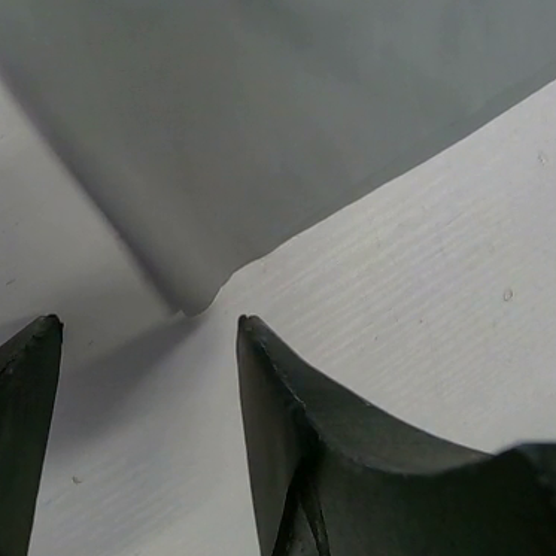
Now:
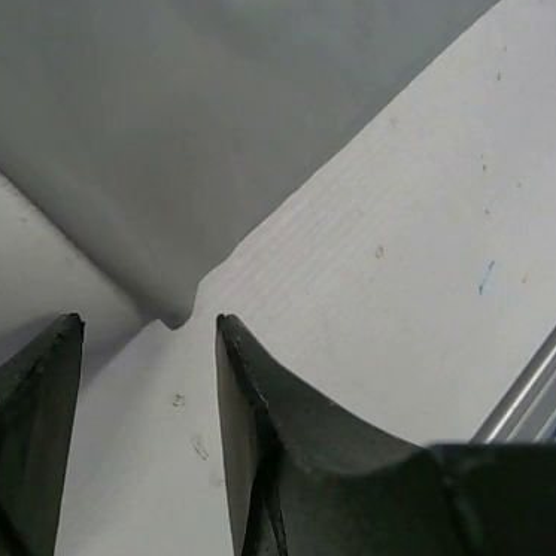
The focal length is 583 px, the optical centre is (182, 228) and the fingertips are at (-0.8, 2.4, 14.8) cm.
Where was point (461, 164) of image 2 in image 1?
out of view
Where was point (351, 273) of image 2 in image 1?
[472, 311]
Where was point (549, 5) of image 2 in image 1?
out of view
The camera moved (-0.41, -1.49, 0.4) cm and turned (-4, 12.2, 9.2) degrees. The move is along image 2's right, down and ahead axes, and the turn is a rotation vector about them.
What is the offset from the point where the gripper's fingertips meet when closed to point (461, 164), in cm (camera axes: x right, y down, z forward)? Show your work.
Same point in image 1: out of view, so can't triangulate
Estimated depth ≈ 22.6 cm
Right of the camera = (x − centre x) × depth ÷ focal length = (461 − 182) × 22.6 ÷ 583 = 10.8 cm
Down from the camera = (y − centre y) × depth ÷ focal length = (164 − 228) × 22.6 ÷ 583 = -2.5 cm
Offset = (right, down, depth) − fingertips = (10.8, -2.5, 22.6) − (-0.8, 2.4, 14.8) = (11.6, -4.9, 7.8) cm
Would the fingertips close on that exact spot? no
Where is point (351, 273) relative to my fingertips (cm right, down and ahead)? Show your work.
Same point in image 1: (472, 311)
Lens distortion: small
Corrected for the turn = (472, 311) rotated by (4, -12.2, -9.2) degrees = (335, 231)
Shift in y = 231 − 273 = -42 px
Pixels from centre = 231 − 228 = 3 px
Depth = (focal length × move down − pixels from centre × move ahead) ÷ shift = (583 × (-1.49) − 3 × 0.4) ÷ (-42) = (-868.67 − 1.2) ÷ (-42) = -869.87 ÷ (-42) = 20.7 cm
Right of the camera = (x − centre x) × depth ÷ focal length = (351 − 182) × 20.7 ÷ 583 = 6.0 cm
Down from the camera = (y − centre y) × depth ÷ focal length = (273 − 228) × 20.7 ÷ 583 = 1.6 cm
Offset = (right, down, depth) − fingertips = (6.0, 1.6, 20.7) − (-0.8, 2.4, 14.8) = (6.8, -0.8, 5.9) cm
Would the fingertips close on that exact spot? no
